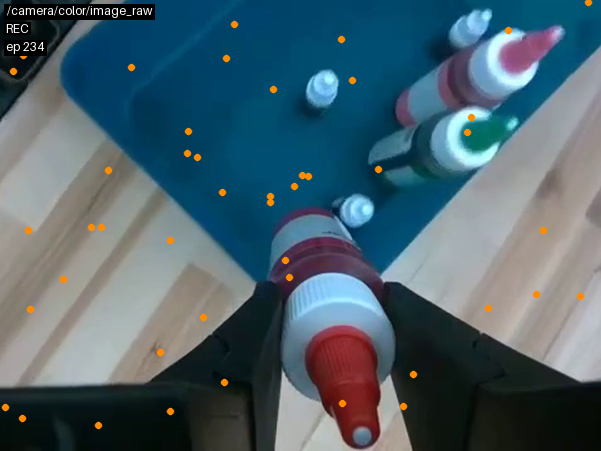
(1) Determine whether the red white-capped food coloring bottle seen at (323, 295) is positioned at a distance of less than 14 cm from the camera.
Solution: yep
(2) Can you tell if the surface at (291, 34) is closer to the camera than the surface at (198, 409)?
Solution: nope
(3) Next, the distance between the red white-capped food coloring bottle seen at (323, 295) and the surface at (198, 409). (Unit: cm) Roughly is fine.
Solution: 6 cm
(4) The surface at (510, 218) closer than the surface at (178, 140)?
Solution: nope
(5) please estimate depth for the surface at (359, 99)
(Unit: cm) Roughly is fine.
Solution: 28 cm
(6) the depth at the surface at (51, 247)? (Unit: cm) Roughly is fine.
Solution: 25 cm
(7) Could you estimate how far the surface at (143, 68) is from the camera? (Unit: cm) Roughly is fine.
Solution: 25 cm
